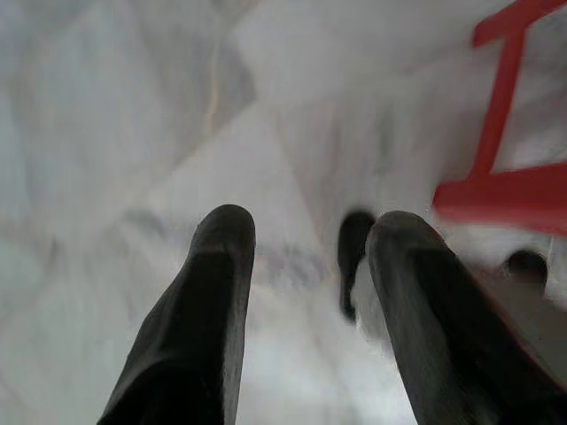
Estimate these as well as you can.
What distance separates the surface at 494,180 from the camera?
Roughly 46.2 cm.
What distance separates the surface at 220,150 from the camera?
Roughly 65.2 cm.
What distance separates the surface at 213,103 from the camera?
Roughly 64.7 cm.
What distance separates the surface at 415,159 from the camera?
Roughly 62.0 cm.
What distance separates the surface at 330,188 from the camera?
Roughly 63.8 cm.
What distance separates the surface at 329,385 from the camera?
Roughly 66.3 cm.
